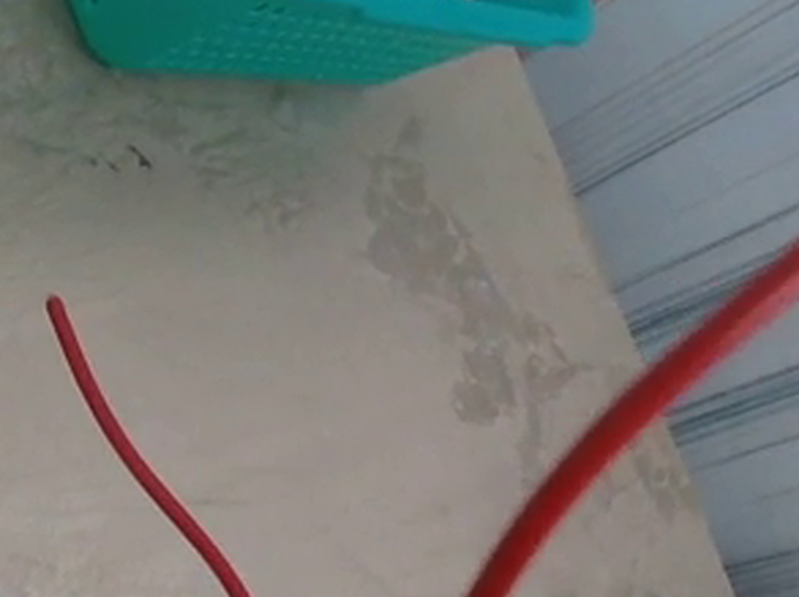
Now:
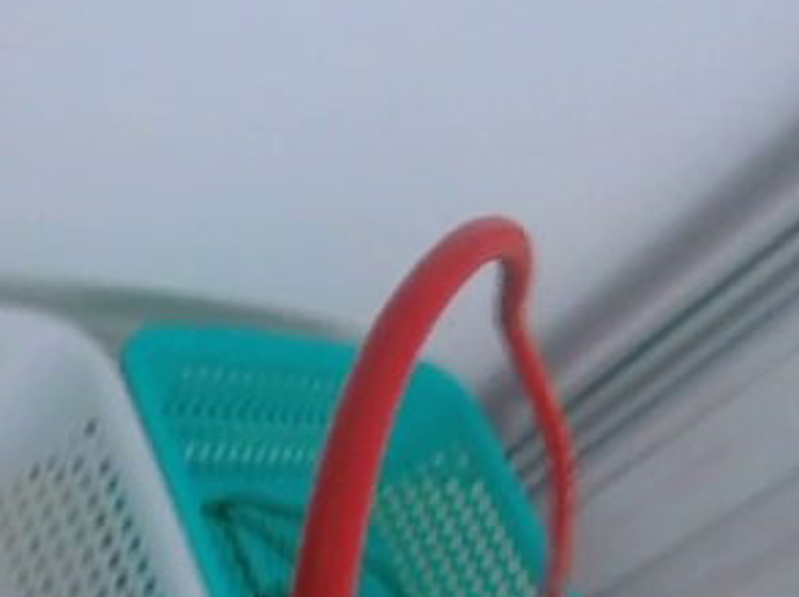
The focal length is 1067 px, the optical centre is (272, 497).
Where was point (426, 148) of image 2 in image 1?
out of view
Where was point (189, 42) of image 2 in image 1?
out of view
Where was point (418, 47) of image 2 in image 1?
out of view
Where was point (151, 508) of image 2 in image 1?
out of view
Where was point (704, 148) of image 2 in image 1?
out of view
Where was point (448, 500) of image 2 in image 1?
out of view
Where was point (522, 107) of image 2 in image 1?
out of view
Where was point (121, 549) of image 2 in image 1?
out of view
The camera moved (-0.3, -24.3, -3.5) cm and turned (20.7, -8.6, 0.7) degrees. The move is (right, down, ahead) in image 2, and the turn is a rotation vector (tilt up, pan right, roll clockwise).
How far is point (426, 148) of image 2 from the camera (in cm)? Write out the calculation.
Same point in image 1: out of view, so can't triangulate
Depth ≈ 60.1 cm
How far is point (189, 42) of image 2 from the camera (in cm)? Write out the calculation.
Same point in image 1: out of view, so can't triangulate
Depth ≈ 47.5 cm
